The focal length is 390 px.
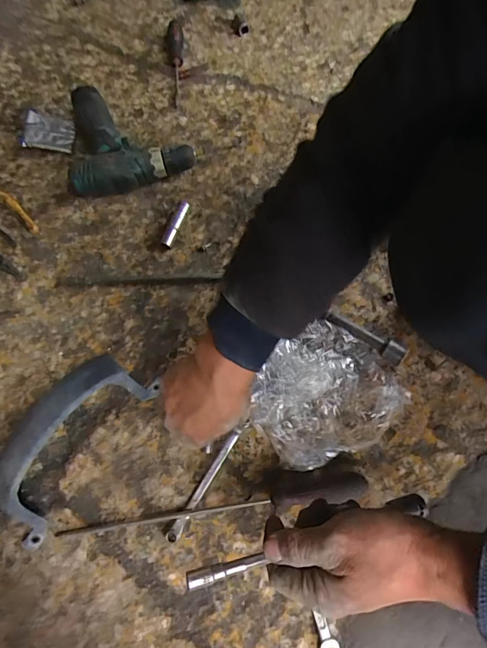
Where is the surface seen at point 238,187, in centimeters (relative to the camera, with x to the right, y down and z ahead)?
(-0.9, -22.1, 63.3)

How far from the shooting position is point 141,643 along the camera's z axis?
0.41 metres

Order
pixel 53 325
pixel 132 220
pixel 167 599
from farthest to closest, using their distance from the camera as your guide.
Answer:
pixel 132 220 > pixel 53 325 > pixel 167 599

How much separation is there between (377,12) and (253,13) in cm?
25.7

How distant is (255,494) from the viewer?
0.46 meters

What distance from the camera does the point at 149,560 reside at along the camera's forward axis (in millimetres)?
439

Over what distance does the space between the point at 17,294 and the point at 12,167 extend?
249 mm

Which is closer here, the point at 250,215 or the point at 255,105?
the point at 250,215

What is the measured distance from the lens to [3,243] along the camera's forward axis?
0.60m

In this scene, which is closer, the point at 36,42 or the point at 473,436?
the point at 473,436

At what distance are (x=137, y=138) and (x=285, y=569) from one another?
67.3 cm

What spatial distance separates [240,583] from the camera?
0.43 m

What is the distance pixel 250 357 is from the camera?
1.103 ft

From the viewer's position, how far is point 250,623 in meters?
0.41

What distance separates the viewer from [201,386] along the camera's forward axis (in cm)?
35.3

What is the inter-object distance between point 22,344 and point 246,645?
45.5 cm

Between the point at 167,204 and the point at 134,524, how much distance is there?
46.2 centimetres

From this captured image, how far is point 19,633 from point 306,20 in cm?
109.7

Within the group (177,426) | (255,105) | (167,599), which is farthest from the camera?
(255,105)

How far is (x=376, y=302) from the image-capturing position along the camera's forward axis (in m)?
0.54

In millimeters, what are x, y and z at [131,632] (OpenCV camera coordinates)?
(-118, 327, 416)

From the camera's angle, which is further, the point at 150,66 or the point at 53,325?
the point at 150,66

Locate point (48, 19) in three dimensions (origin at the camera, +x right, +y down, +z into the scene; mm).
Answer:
(-402, -629, 812)
